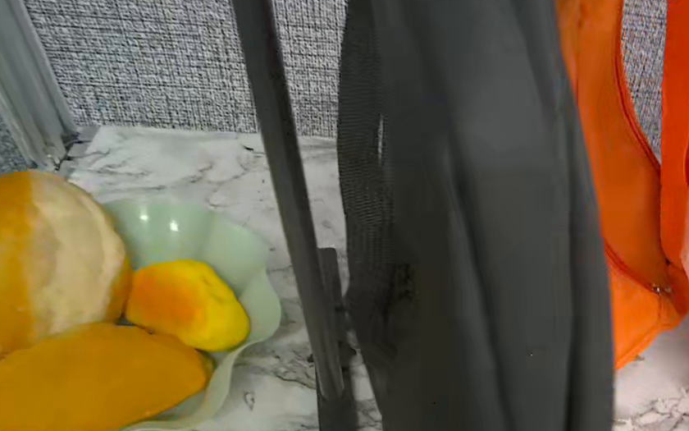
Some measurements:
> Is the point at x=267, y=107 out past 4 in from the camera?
Yes
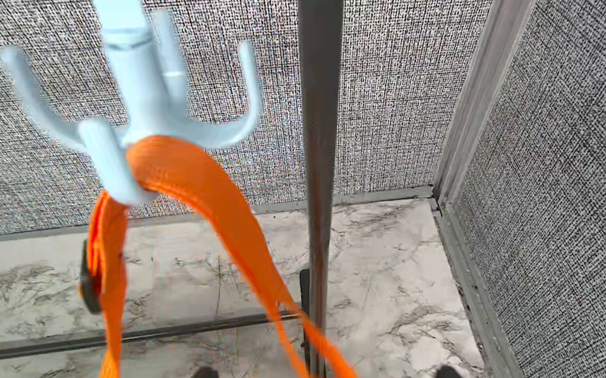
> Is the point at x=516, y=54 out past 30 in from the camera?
No
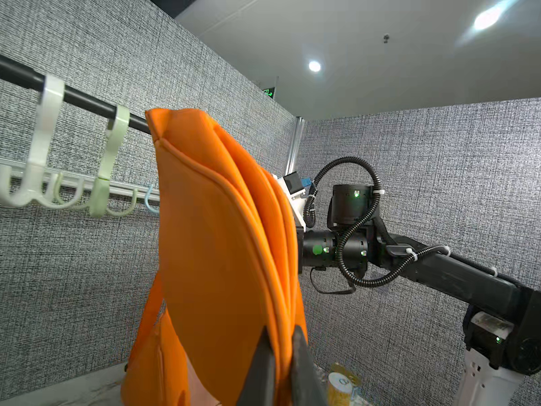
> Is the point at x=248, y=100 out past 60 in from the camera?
No
